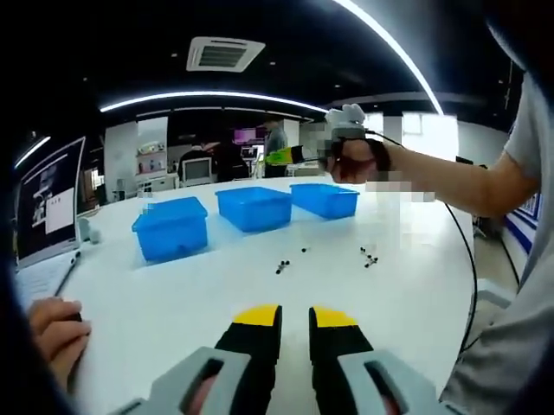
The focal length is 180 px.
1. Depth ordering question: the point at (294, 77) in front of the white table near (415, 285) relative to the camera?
no
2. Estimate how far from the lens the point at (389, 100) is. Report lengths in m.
3.020 m
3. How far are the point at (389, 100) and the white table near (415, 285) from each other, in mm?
4619 mm
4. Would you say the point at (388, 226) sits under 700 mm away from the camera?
yes
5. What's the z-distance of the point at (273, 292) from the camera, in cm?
17.1 cm
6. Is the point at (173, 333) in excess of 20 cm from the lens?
no
